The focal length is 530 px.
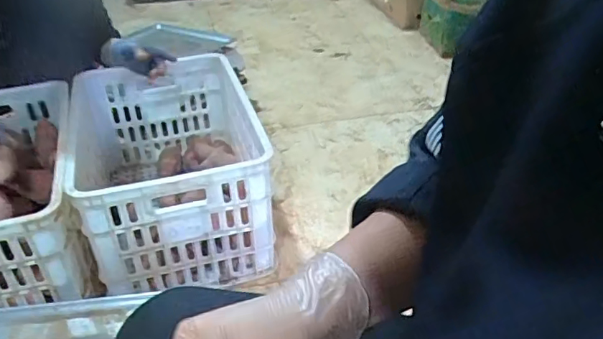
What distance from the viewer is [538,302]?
21.6 cm

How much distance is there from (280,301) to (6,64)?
1.011m

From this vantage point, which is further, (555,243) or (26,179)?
(26,179)

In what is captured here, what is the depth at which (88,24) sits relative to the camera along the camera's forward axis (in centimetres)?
102.4

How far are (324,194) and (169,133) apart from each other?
0.399 meters

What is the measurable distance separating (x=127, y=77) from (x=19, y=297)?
1.677ft

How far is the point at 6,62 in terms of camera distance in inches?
42.56

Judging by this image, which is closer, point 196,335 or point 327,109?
point 196,335

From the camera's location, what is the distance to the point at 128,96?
3.822 feet

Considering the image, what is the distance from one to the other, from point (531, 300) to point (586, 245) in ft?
0.106

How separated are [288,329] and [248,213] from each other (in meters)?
0.641

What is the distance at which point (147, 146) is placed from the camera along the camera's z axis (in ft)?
4.151

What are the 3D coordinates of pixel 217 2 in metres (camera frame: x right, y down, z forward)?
(-0.320, -0.633, 2.001)

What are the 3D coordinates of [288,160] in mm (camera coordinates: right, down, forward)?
(-34, -23, 1356)

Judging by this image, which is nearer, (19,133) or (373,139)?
(19,133)

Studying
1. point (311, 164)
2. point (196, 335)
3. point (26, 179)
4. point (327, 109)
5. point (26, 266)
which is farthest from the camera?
point (327, 109)

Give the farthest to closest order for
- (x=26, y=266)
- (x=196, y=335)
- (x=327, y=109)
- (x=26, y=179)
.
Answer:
1. (x=327, y=109)
2. (x=26, y=179)
3. (x=26, y=266)
4. (x=196, y=335)

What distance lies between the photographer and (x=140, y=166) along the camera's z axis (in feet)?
4.123

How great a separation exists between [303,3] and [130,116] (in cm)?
113.6

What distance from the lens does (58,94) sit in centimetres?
103.5

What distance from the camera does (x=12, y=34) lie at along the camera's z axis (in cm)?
101.6

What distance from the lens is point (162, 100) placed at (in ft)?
3.971

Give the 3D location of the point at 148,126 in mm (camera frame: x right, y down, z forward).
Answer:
(-359, -102, 1237)
